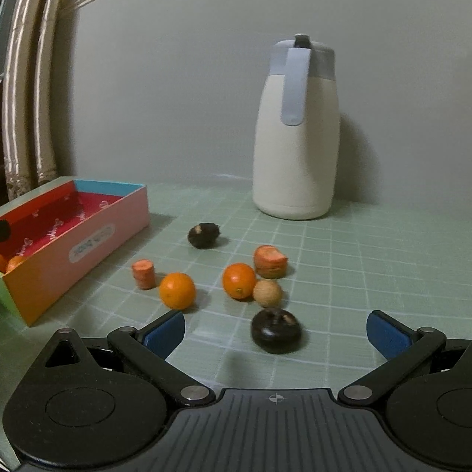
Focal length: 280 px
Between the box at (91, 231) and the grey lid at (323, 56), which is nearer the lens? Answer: box
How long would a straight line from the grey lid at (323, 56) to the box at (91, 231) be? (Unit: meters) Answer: 0.366
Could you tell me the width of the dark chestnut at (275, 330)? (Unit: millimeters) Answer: 37
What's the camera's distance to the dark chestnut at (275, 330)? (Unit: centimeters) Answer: 19.2
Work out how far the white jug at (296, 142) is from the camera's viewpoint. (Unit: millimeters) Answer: 352
